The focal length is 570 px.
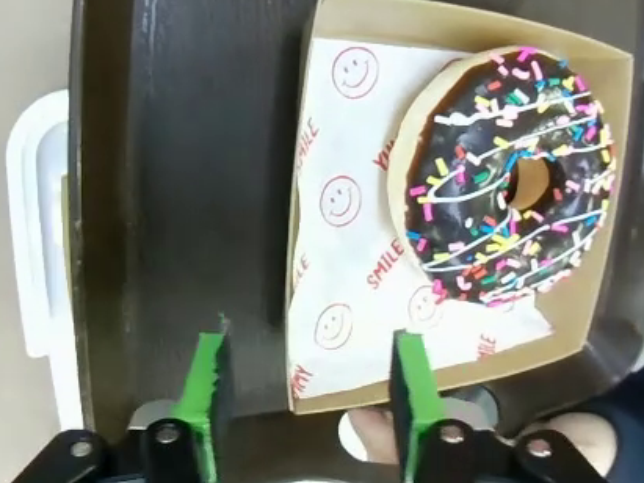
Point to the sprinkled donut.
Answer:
(503, 196)

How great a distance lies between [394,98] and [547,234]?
7.6cm

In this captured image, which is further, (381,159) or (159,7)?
(381,159)

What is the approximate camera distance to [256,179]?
0.606 ft

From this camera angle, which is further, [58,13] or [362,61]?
[58,13]

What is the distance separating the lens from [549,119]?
0.182 meters

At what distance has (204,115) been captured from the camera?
17.2 centimetres

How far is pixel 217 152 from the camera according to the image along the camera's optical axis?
0.178 metres

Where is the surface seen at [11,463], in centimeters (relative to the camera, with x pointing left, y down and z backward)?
(25.4, 18.8, -39.8)

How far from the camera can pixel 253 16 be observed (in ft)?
0.552

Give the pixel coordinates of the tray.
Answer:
[191,135]

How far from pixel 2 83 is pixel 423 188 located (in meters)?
0.291

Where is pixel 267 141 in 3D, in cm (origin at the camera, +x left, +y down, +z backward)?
(1.8, -3.2, -18.2)

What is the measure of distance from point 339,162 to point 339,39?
0.126 ft

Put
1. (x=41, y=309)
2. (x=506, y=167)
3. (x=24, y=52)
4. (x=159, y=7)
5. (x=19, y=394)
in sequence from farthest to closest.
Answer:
(x=19, y=394), (x=41, y=309), (x=24, y=52), (x=506, y=167), (x=159, y=7)

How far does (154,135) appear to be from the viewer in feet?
0.551

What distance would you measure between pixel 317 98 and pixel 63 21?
0.805 ft

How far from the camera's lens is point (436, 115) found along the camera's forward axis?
170 millimetres

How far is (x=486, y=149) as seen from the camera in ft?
0.582
